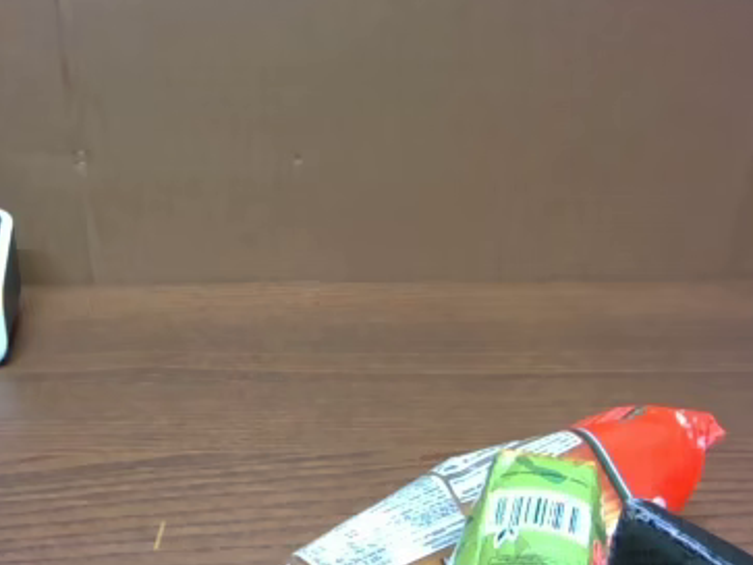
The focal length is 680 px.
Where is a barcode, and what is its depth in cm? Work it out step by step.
Location: (523, 509)
Endpoints: (491, 509), (589, 521)
Size in pixels = sqrt((589 - 491)**2 + (521 - 509)**2) = 99 px
Real size ~ 3.3 cm
Distance from the camera = focal length * real size / size in pixels = 680 * 3.3 / 99 = 22.7 cm
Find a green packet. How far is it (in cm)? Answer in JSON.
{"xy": [527, 559], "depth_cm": 22.0}
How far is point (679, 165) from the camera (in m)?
0.610
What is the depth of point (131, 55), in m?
0.567
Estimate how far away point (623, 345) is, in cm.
52.8
